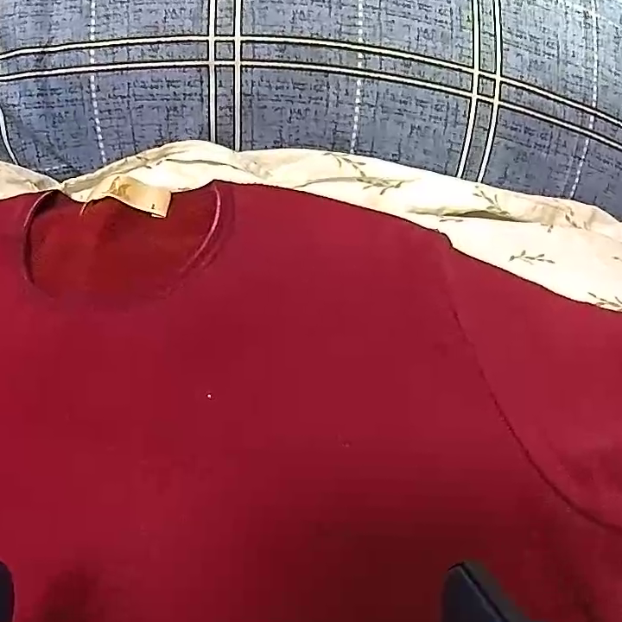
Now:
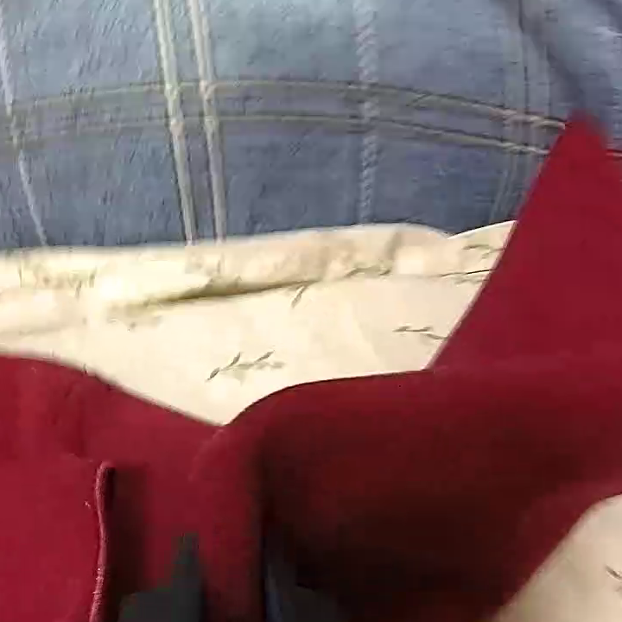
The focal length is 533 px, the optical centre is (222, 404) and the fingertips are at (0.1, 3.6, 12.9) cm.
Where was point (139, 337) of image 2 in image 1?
[450, 227]
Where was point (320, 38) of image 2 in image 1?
[568, 67]
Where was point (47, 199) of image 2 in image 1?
[368, 119]
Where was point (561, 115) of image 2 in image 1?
out of view
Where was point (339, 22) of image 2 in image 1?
[580, 61]
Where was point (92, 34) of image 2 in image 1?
[428, 14]
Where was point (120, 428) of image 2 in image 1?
[471, 280]
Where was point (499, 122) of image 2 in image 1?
out of view
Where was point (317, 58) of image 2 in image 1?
[565, 80]
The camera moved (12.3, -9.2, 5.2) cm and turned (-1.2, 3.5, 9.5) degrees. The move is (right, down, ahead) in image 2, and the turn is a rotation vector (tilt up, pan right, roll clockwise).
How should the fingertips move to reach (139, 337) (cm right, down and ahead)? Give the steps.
In image 1: (450, 227)
Lens distortion: too large to triangulate
Depth: about 21.2 cm
Right of the camera = (x - centre x) * depth / focal length = (139 - 222) * 21.2 / 533 = -3.3 cm
Down from the camera = (y - centre y) * depth / focal length = (337 - 404) * 21.2 / 533 = -2.7 cm
From the fingertips = (right, down, depth) - fingertips = (-3.3, -2.7, 21.2) - (0.1, 3.6, 12.9) = (-3.4, -6.3, 8.3) cm
Would closing now pinch that exact spot? no
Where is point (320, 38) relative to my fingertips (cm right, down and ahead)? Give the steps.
In image 1: (568, 67)
Lens distortion: too large to triangulate
Depth: about 18.6 cm
Right of the camera: about 4.2 cm
Down from the camera: about -15.6 cm
From the fingertips = (right, down, depth) - fingertips = (4.2, -15.6, 18.6) - (0.1, 3.6, 12.9) = (4.1, -19.2, 5.7) cm
Would closing now pinch that exact spot? no
